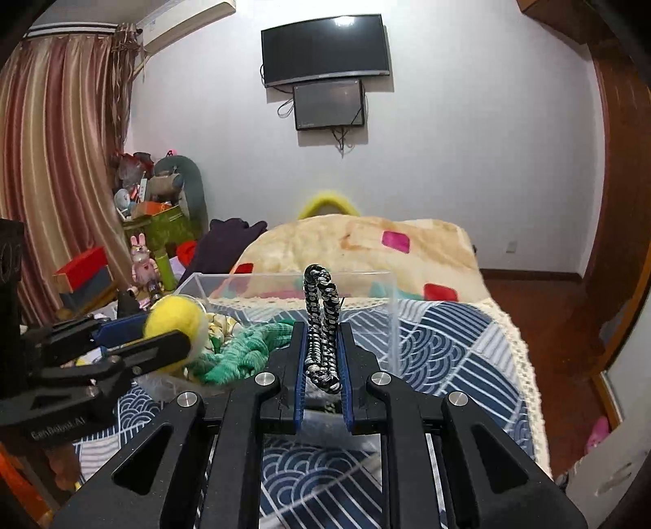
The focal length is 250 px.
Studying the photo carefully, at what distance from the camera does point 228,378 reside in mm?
148

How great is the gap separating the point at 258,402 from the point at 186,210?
5.705 feet

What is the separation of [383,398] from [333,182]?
1.499 m

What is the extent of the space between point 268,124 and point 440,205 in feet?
3.814

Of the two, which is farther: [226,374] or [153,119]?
[153,119]

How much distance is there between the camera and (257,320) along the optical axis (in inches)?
12.83

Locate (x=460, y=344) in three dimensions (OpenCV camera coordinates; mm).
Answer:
(138, 72, 209)

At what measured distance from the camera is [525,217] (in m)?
1.241

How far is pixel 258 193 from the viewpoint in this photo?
1.581m

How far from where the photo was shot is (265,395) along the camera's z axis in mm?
70

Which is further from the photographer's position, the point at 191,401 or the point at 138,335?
the point at 138,335

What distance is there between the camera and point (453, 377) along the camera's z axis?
186 millimetres

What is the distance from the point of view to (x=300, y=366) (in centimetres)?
8.7

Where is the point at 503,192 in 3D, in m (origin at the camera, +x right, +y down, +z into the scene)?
(1.166, -0.491, 1.219)

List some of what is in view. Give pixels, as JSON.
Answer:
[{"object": "black-and-white braided cord", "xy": [322, 322]}]

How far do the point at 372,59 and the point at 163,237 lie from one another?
1620 mm

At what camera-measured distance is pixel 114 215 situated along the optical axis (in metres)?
1.293
